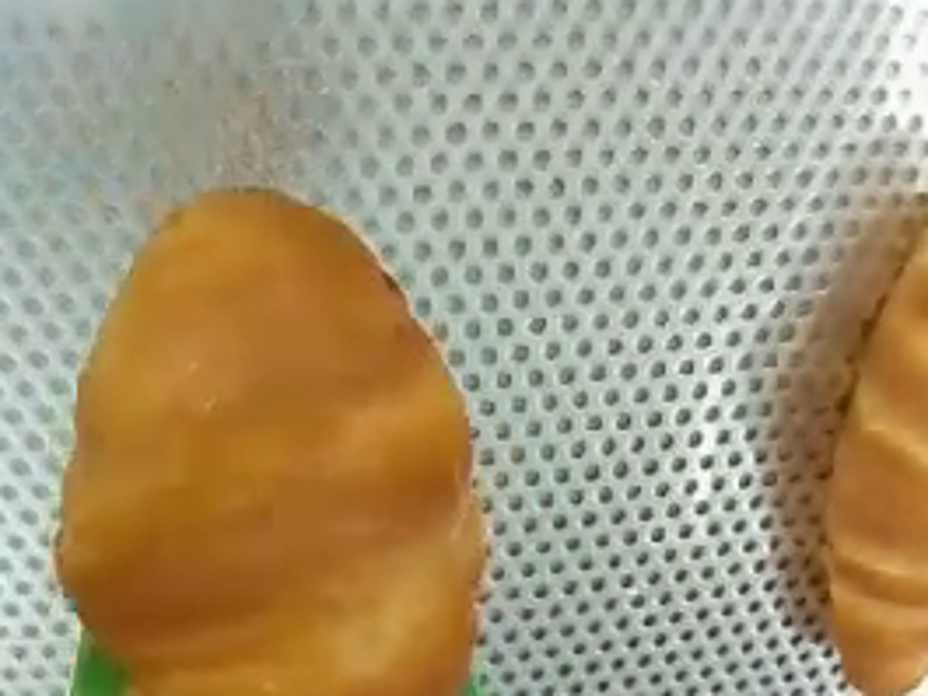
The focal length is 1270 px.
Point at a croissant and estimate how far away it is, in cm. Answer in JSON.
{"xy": [267, 547], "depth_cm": 11.1}
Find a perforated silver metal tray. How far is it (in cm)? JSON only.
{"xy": [642, 127], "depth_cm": 28.9}
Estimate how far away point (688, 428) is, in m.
0.322
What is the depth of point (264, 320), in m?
0.112
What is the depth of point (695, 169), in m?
0.294
